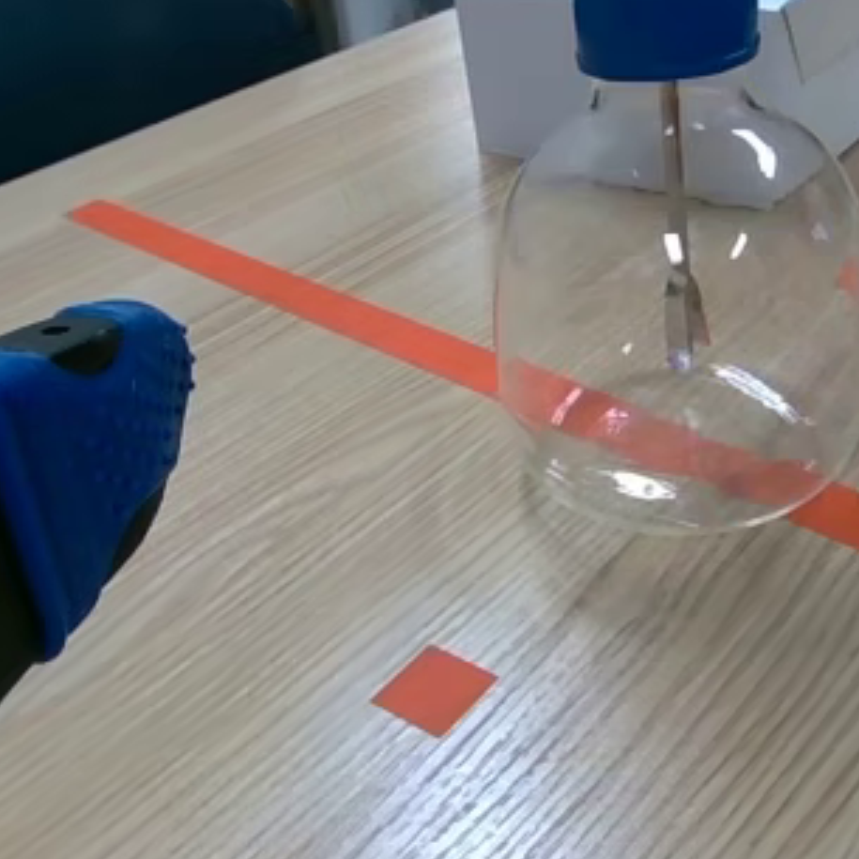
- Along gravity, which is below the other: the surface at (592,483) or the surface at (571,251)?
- The surface at (592,483) is lower.
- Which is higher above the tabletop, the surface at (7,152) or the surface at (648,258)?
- It's the surface at (648,258).
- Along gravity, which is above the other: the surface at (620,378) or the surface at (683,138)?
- It's the surface at (683,138).
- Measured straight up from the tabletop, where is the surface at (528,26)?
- It's 61 mm up.
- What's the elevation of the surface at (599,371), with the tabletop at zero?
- It's 60 mm up.
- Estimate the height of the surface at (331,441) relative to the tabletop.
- It's 0 mm up.
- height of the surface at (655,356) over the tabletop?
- It's 63 mm up.
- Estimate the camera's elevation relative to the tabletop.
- The camera is at 187 mm.
